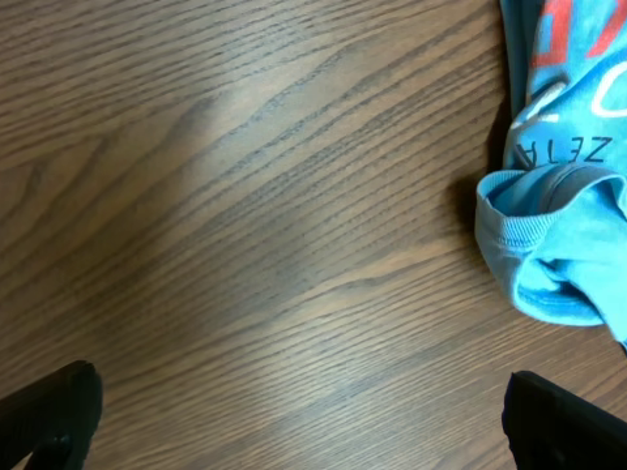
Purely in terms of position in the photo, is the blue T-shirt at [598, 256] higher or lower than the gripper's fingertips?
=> Higher
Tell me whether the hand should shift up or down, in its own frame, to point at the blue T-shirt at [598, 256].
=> Down
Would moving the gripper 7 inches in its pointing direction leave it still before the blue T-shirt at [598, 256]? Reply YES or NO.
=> NO
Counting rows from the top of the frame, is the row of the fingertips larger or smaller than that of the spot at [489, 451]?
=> Smaller
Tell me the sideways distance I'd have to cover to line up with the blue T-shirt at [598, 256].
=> Right by 6.5 inches
